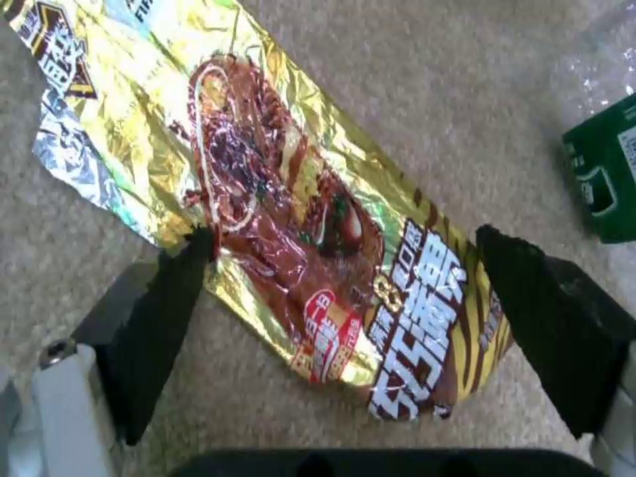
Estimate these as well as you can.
Q: distance camera pixel <521, 207>
A: It's roughly 6.3 in from the lens.
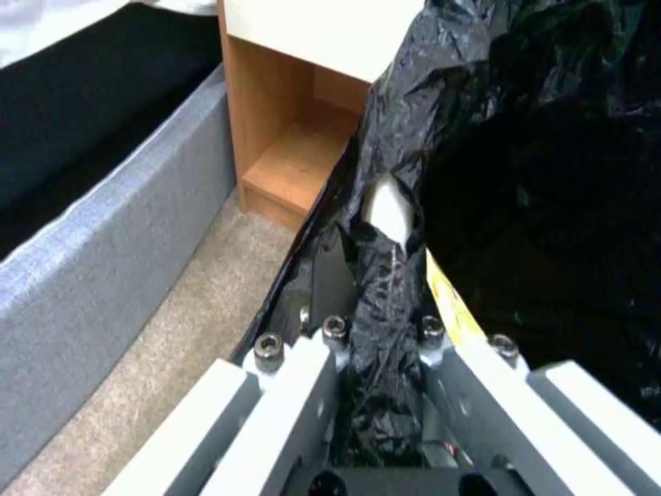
Q: distance camera the black bag at <551, 206>
A: It's roughly 8.2 in from the lens.
